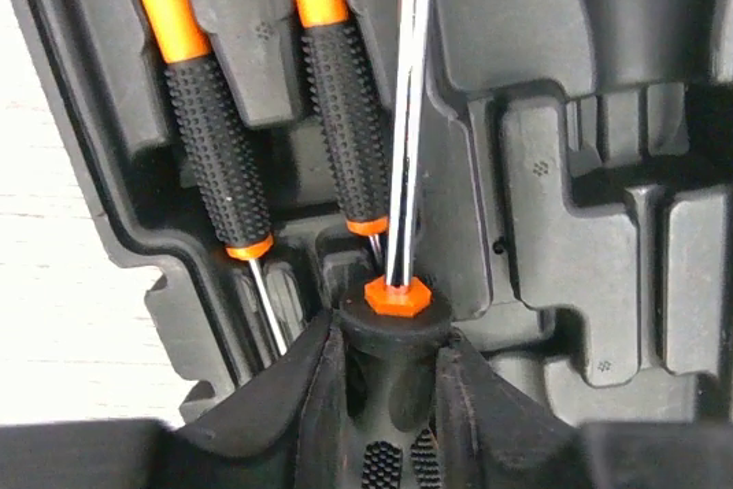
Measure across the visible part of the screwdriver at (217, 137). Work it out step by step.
Physical size: about 1.3 cm
Opposite edges: (185, 150), (244, 128)
Size in the image = sqrt((244 - 185)^2 + (150 - 128)^2) = 63 px
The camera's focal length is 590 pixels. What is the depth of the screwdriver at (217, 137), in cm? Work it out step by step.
Distance = focal length * physical size / size in the image = 590 * 1.3 / 63 = 12.2 cm
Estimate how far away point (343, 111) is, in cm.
12.3
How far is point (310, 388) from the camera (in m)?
0.096
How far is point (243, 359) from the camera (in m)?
0.146
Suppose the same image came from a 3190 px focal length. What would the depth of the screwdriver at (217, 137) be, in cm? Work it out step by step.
Distance = focal length * physical size / size in the image = 3190 * 1.3 / 63 = 65.8 cm
